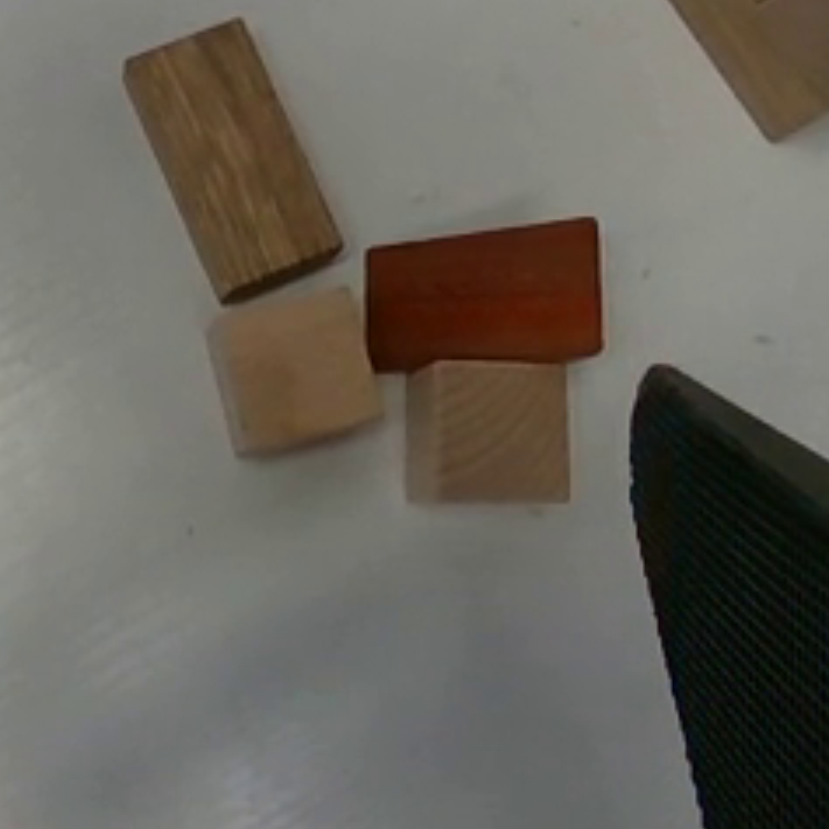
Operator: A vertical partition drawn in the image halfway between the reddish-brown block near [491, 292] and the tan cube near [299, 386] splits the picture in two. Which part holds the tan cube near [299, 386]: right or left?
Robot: left
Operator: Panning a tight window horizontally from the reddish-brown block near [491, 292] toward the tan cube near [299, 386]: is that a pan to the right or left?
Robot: left
